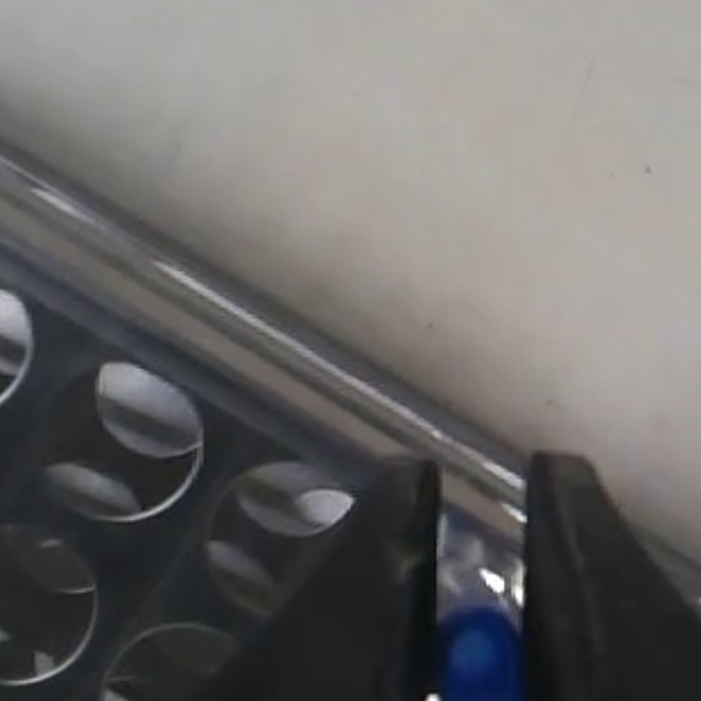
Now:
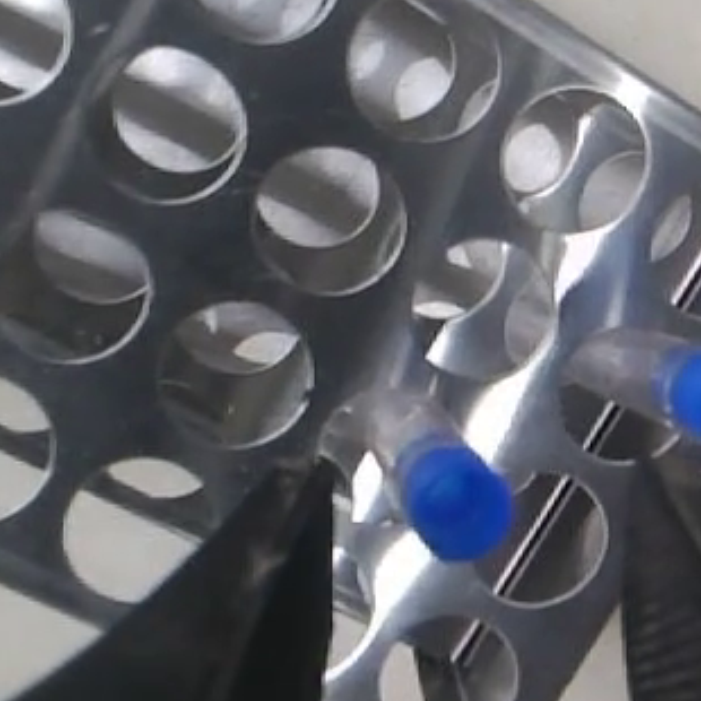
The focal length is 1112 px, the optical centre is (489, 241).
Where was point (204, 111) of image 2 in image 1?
hidden
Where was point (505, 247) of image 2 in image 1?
out of view
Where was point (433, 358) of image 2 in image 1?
out of view
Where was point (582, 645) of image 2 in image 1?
out of view
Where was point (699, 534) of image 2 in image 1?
on the gripper
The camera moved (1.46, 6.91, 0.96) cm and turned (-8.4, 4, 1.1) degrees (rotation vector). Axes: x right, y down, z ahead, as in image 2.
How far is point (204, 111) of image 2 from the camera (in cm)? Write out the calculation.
Same point in image 1: hidden, so can't triangulate
Estimated depth ≈ 23.3 cm
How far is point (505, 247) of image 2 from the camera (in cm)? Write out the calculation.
Same point in image 1: out of view, so can't triangulate
Estimated depth ≈ 16.3 cm
